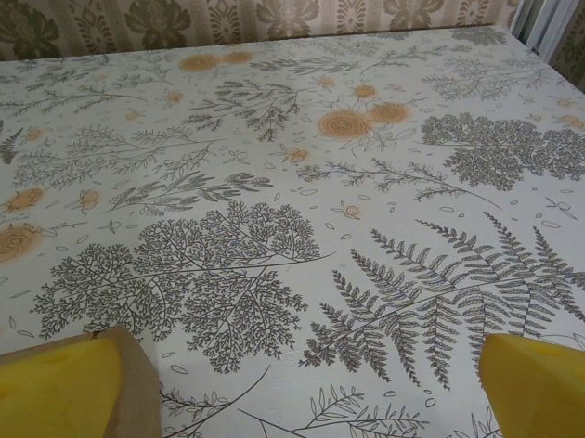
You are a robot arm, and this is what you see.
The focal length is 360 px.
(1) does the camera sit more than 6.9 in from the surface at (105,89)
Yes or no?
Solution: yes
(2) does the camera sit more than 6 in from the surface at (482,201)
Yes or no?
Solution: yes
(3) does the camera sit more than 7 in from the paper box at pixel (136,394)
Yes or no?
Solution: no
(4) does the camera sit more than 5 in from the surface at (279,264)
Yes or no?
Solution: yes
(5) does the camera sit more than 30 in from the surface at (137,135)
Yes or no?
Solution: no
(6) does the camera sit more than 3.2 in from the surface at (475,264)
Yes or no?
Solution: yes
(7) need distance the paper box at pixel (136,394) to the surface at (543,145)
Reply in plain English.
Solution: distance from the paper box at pixel (136,394) to the surface at (543,145) is roughly 12 in
